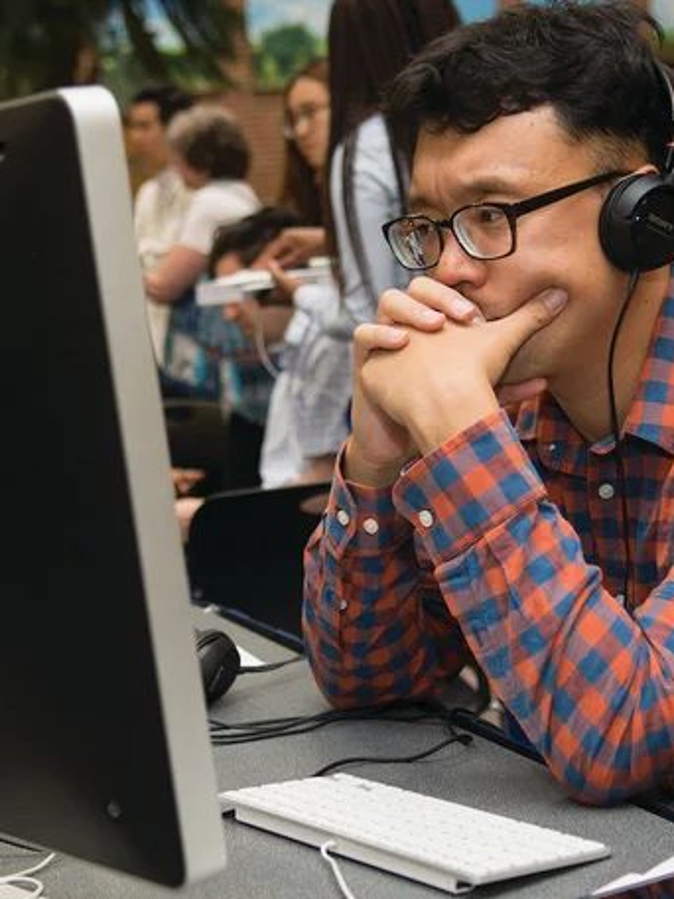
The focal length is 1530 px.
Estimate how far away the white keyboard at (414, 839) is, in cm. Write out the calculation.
Endpoints: (221, 795), (609, 854)
True size ≈ 27.1 cm
Apparent size = √((609 − 221)² + (854 − 795)²) = 392 px
Depth = focal length × true size ÷ apparent size = 1530 × 27.1 ÷ 392 = 105.8 cm
